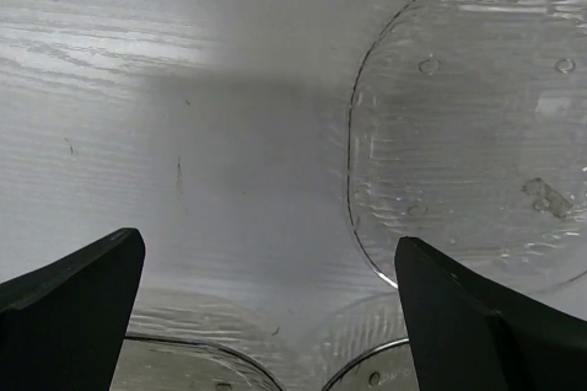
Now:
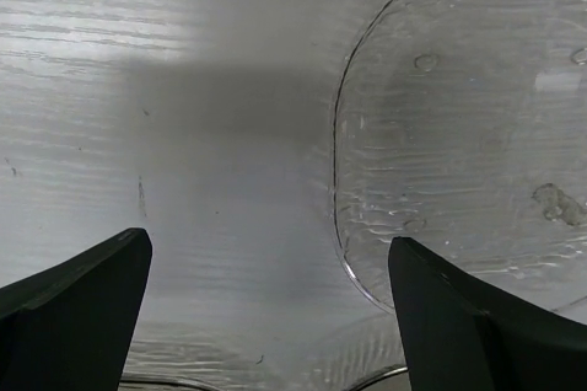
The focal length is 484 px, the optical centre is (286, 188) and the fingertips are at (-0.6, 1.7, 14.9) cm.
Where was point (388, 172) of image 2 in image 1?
[395, 163]
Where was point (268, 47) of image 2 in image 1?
[294, 50]
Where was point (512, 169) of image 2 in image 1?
[504, 164]
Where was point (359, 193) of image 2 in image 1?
[368, 180]
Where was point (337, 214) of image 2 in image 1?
[349, 198]
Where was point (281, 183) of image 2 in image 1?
[301, 169]
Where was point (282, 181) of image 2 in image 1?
[302, 167]
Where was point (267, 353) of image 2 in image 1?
[282, 326]
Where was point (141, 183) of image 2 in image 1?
[180, 164]
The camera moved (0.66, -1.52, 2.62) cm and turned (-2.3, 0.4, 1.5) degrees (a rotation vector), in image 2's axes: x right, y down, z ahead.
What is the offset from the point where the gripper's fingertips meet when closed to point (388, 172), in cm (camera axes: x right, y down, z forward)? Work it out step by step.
In image 1: (395, 163)
Lens distortion: small
Corrected for the turn = (395, 163) rotated by (2.3, -0.4, -1.5) degrees = (391, 141)
Parallax in y = 141 − 172 = -31 px
Pixels from centre = 141 − 188 = -47 px
Depth = (focal length × move down − pixels from centre × move ahead) ÷ parallax = (484 × (-1.52) − (-47) × 2.62) ÷ (-31) = (-735.68 − (-123.14)) ÷ (-31) = -612.54 ÷ (-31) = 19.8 cm
Right of the camera = (x − centre x) × depth ÷ focal length = (388 − 286) × 19.8 ÷ 484 = 4.2 cm
Down from the camera = (y − centre y) × depth ÷ focal length = (172 − 188) × 19.8 ÷ 484 = -0.7 cm
From the fingertips = (right, down, depth) − fingertips = (4.2, -0.7, 19.8) − (-0.6, 1.7, 14.9) = (4.8, -2.4, 4.9) cm
If I closed now, would that point be between the fingertips? no
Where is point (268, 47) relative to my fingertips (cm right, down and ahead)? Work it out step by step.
In image 1: (294, 50)
Lens distortion: small
Corrected for the turn = (294, 50) rotated by (2.3, -0.4, -1.5) degrees = (287, 29)
Parallax in x = 287 − 268 = 19 px
Pixels from centre = 287 − 286 = 1 px
Depth = (focal length × move right − pixels from centre × move ahead) ÷ parallax = (484 × 0.66 − 1 × 2.62) ÷ 19 = (319.44 − 2.62) ÷ 19 = 316.82 ÷ 19 = 16.7 cm
Right of the camera = (x − centre x) × depth ÷ focal length = (268 − 286) × 16.7 ÷ 484 = -0.6 cm
Down from the camera = (y − centre y) × depth ÷ focal length = (47 − 188) × 16.7 ÷ 484 = -4.9 cm
From the fingertips = (right, down, depth) − fingertips = (-0.6, -4.9, 16.7) − (-0.6, 1.7, 14.9) = (0.0, -6.6, 1.8) cm
If I closed now, would that point be between the fingertips? no
